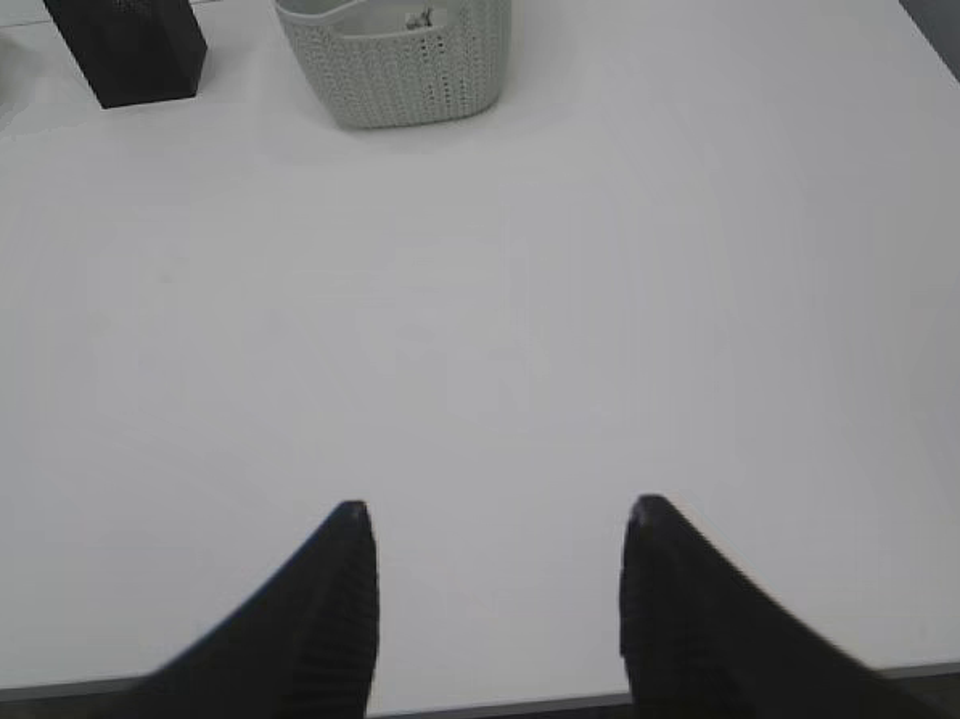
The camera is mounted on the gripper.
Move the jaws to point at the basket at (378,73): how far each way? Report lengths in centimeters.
6.5 cm left and 2.8 cm up, roughly.
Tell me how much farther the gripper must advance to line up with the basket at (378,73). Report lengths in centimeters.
Roughly 43.8 cm.
